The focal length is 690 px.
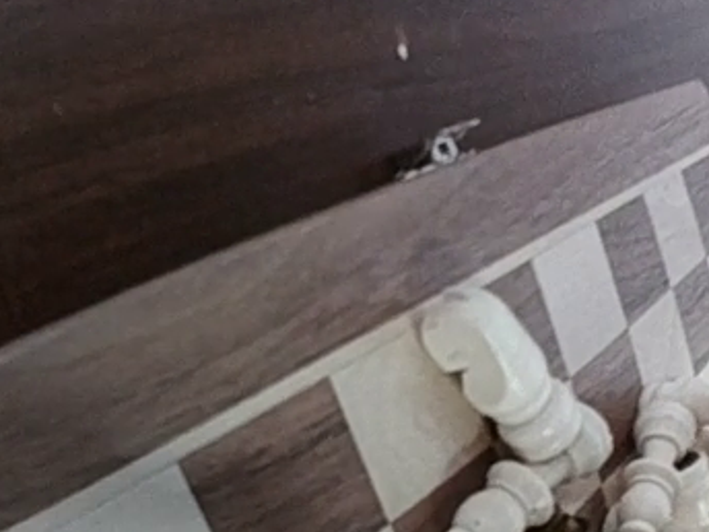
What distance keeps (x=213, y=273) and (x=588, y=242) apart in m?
0.102

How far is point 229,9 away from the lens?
145 mm

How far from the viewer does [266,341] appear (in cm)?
11.0

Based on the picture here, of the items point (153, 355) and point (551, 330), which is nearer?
point (153, 355)

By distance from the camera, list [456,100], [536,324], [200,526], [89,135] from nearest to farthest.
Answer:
1. [200,526]
2. [89,135]
3. [536,324]
4. [456,100]

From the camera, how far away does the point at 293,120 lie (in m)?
0.151

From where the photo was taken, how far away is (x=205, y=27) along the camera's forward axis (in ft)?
0.461

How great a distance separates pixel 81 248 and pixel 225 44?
55mm

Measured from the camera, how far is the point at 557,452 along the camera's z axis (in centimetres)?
12.7

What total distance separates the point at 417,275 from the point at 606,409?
0.227 feet

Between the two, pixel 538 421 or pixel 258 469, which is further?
pixel 538 421

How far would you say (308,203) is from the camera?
0.150m

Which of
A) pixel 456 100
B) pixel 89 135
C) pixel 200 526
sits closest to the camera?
pixel 200 526

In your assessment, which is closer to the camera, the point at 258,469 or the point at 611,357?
the point at 258,469

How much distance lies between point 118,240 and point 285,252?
3.3 cm

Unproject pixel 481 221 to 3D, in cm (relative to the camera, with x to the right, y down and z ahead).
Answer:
(2.7, -1.0, 14.5)

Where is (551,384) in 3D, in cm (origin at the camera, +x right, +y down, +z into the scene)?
(3.8, 2.2, 13.0)

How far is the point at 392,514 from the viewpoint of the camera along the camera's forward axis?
0.391 feet

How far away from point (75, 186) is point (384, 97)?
8.0cm

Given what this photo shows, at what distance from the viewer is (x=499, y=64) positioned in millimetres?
199

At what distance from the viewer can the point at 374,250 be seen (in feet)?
0.414

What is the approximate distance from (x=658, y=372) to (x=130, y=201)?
0.478 feet

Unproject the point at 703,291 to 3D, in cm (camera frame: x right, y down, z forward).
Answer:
(11.4, 0.6, 20.7)
